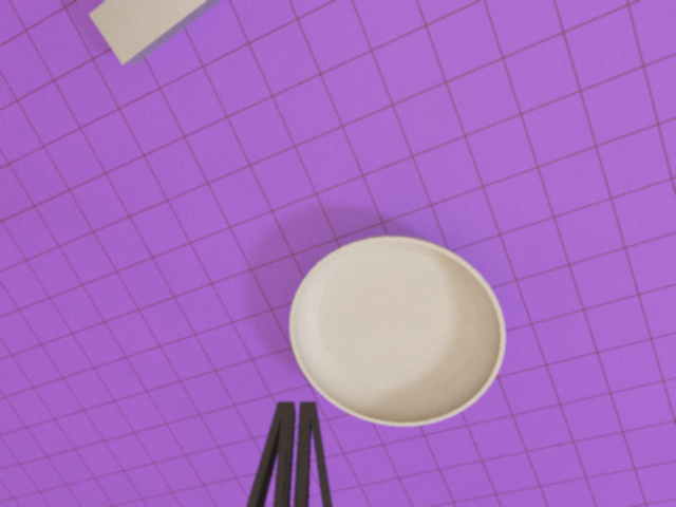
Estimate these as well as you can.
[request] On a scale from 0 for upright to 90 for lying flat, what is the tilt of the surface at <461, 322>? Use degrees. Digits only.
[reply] 90
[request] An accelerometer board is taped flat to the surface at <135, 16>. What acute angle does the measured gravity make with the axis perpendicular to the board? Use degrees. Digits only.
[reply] 0
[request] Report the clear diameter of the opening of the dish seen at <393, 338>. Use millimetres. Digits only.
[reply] 60
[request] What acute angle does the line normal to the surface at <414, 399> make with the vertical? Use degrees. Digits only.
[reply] 38
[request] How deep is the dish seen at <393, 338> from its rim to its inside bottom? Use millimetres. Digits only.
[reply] 8
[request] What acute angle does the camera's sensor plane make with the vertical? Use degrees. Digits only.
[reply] 66
